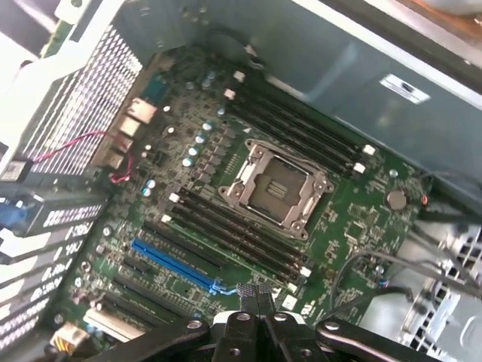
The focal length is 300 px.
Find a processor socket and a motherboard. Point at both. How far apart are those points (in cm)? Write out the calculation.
Processor socket: pixel (279, 188), depth ≈ 30.6 cm
Motherboard: pixel (250, 188), depth ≈ 29.8 cm
Gap in the image plane ≈ 3.0 cm
Depth gap = 30.6 - 29.8 = 0.8 cm
Straight-line distance = sqrt(gap in the image plane^2 + depth gap^2) = sqrt(3.0^2 + 0.8^2) = 3.1 cm
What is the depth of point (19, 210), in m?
0.185
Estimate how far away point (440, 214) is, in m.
0.324
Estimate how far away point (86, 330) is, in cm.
29.9
